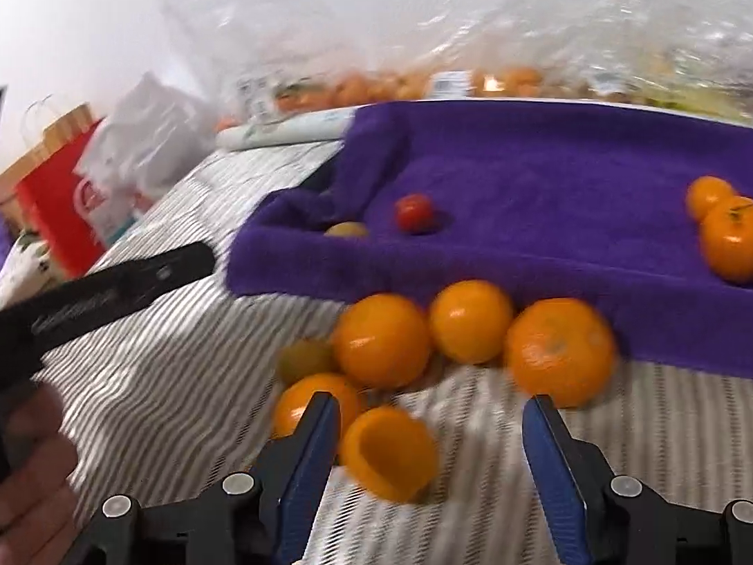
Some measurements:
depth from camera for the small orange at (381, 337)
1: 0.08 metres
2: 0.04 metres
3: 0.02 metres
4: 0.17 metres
4
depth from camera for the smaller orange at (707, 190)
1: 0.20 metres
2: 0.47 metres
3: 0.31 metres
1
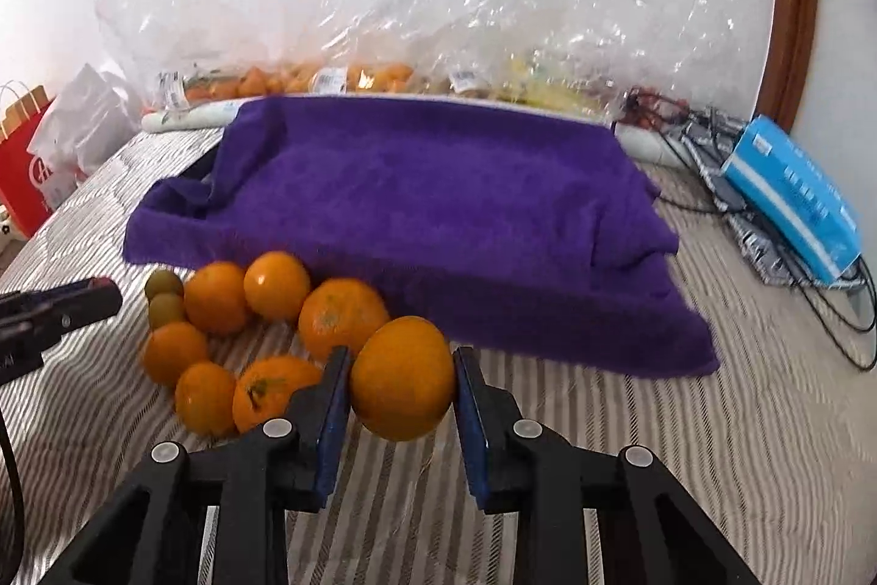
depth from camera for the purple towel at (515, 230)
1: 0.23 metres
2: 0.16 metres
1
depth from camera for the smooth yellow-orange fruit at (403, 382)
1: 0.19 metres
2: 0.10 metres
2
